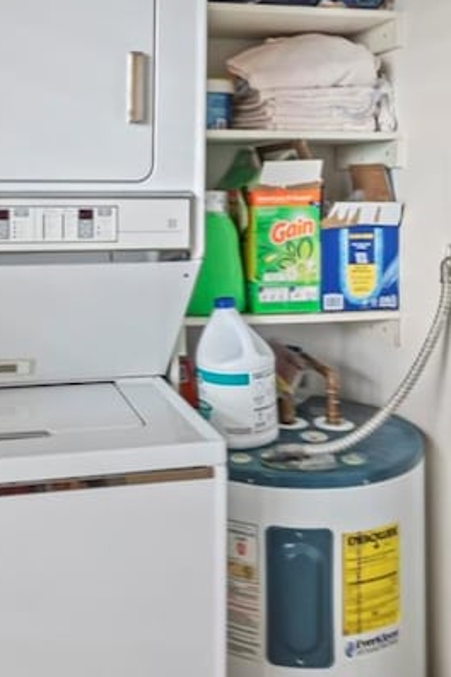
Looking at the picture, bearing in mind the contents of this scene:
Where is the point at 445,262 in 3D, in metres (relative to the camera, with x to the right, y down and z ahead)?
(0.50, -0.19, 2.01)

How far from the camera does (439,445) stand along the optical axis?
217 centimetres

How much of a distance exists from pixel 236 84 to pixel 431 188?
1.86 ft

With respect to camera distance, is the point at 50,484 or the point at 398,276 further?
the point at 398,276

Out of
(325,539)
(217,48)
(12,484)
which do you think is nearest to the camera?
(12,484)

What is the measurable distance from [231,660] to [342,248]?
0.99 m

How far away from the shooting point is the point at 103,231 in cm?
170

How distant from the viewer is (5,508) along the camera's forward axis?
4.88 ft

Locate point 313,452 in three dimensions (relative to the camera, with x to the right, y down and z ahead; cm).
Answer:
(19, 24, 203)

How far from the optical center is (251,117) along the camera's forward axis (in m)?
2.15

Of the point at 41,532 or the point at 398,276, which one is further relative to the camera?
the point at 398,276

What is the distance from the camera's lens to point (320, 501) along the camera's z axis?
1.92 m

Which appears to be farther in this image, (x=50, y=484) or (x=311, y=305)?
(x=311, y=305)

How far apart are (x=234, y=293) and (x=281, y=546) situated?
598mm

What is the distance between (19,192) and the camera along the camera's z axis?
5.34 feet

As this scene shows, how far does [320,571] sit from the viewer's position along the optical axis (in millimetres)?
1953

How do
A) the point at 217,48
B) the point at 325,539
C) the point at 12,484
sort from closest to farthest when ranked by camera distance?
the point at 12,484, the point at 325,539, the point at 217,48

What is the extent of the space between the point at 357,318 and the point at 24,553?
1.09 meters

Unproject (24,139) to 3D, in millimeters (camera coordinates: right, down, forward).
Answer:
(-404, -399, 1606)

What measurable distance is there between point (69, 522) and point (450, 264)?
3.44ft

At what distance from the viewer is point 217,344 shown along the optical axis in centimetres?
198

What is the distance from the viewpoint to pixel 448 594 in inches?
86.5

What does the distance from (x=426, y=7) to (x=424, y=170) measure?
406 mm
